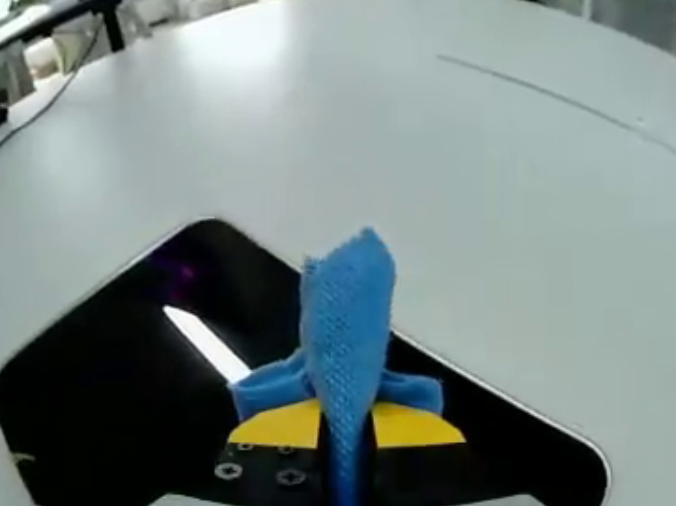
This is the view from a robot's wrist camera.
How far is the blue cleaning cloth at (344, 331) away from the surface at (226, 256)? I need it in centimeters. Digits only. 9.4
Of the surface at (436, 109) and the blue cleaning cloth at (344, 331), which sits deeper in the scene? surface at (436, 109)
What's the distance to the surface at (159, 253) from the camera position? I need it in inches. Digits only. 7.6
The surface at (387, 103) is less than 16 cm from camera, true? Nope
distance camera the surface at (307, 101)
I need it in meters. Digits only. 0.315
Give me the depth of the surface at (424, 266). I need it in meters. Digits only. 0.187
